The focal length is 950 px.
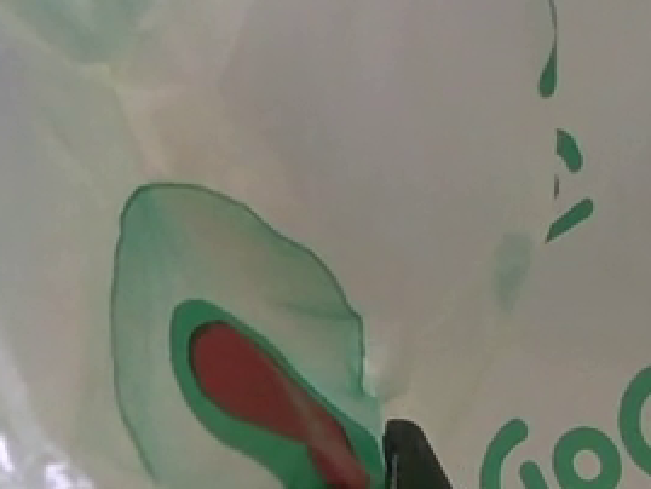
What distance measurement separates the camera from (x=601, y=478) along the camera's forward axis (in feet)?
0.90

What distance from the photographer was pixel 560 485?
281 millimetres

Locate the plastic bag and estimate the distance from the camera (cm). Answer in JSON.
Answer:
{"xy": [540, 30], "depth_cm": 26.3}

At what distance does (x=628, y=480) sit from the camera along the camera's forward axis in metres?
0.27

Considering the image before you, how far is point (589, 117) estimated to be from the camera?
0.878ft

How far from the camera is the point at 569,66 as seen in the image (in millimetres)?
266

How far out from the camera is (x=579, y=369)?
27.8 centimetres

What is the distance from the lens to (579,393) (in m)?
0.28

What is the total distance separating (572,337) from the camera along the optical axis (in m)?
0.28
